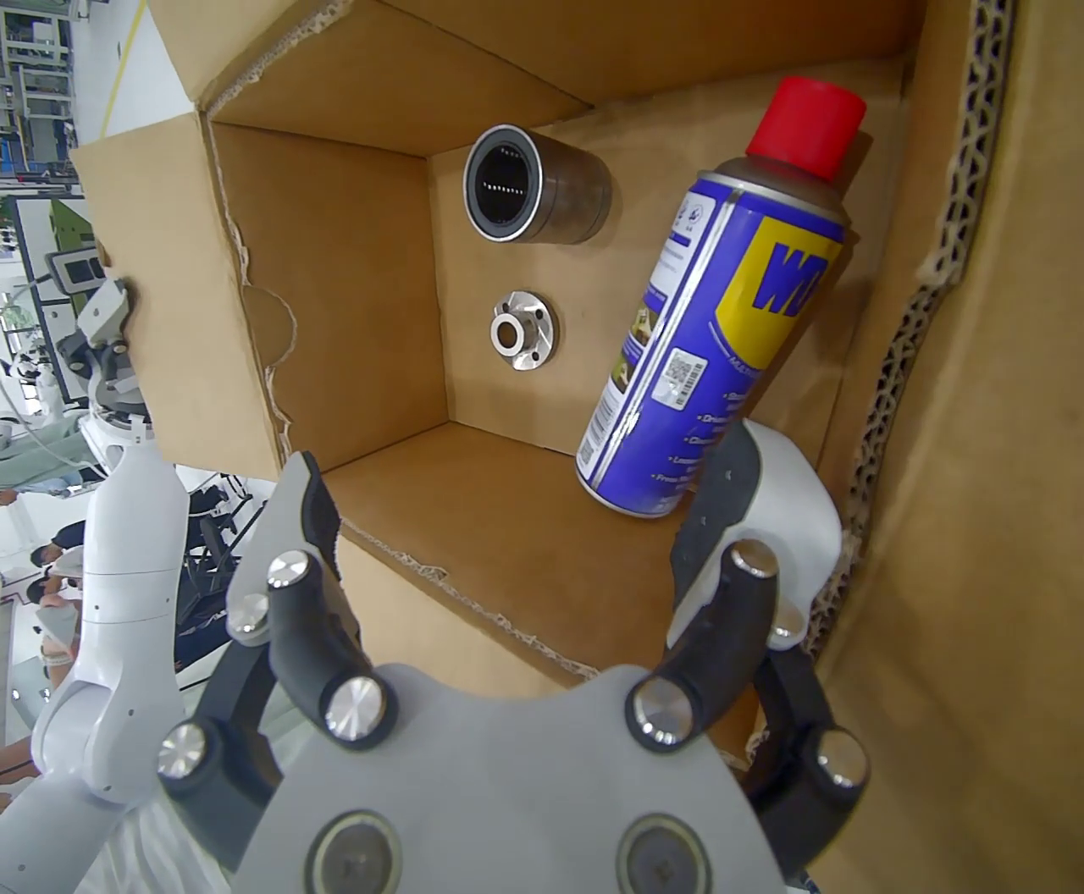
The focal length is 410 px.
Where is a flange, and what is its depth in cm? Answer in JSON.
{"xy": [522, 331], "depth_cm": 23.5}
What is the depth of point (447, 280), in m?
0.279
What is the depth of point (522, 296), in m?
0.238
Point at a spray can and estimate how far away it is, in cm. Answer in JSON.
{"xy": [729, 314], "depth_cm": 13.4}
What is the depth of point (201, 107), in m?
0.171
